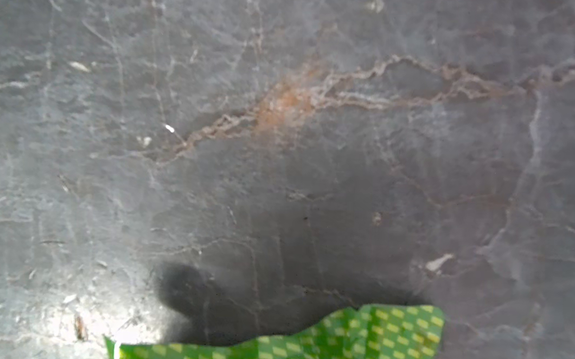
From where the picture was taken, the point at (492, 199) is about 9.8 cm away.
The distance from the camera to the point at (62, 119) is 9.5 cm.
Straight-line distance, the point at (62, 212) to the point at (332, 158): 7.5 cm.
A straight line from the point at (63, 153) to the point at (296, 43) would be 6.8 cm long.
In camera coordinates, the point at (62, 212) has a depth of 9.7 cm.
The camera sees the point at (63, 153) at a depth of 9.6 cm.
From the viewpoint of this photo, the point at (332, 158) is 9.7 cm away.
